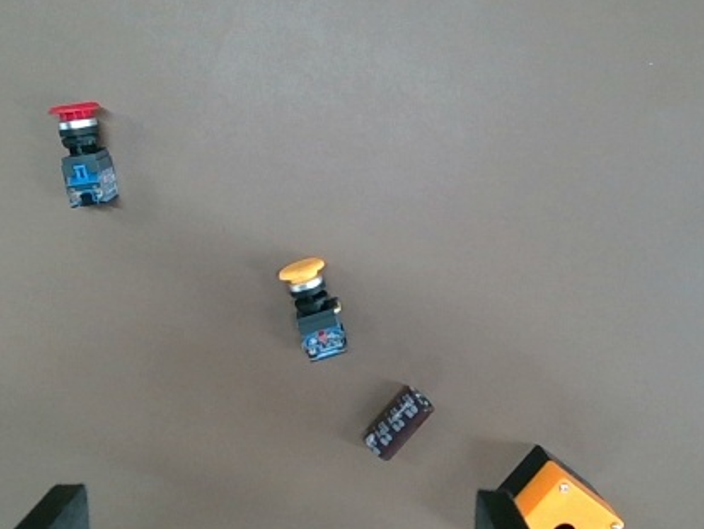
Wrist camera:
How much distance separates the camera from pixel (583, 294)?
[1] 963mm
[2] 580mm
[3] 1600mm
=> 2
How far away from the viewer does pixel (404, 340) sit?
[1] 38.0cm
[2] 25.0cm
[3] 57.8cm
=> 3
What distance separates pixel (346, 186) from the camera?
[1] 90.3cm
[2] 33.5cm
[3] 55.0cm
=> 3
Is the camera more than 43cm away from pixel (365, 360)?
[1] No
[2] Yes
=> 2
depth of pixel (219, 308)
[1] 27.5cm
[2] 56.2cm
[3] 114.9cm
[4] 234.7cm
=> 2
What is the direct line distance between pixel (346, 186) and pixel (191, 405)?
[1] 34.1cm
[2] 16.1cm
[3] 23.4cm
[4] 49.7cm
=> 3
